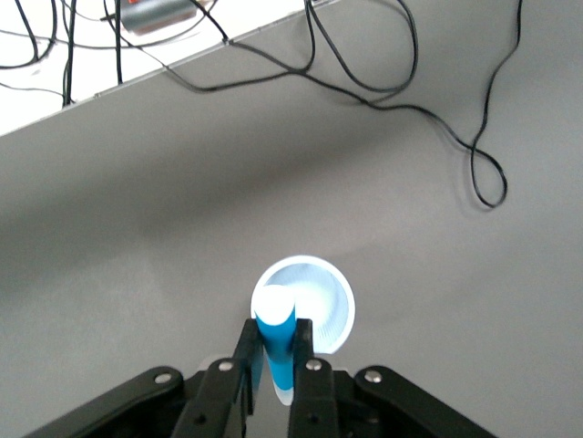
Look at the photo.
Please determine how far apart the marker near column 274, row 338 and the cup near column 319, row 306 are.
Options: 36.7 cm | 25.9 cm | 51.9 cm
25.9 cm

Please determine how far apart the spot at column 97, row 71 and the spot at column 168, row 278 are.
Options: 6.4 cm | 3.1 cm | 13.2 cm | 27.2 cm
27.2 cm

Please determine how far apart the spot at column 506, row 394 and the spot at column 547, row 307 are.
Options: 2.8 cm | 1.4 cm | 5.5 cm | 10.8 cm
10.8 cm

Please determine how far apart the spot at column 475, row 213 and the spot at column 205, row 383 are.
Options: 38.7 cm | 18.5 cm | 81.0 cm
38.7 cm

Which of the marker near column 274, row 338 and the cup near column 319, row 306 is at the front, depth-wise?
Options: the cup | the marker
the marker

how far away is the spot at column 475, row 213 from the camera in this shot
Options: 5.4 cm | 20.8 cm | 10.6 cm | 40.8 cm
40.8 cm

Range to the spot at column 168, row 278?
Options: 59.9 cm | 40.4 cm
40.4 cm

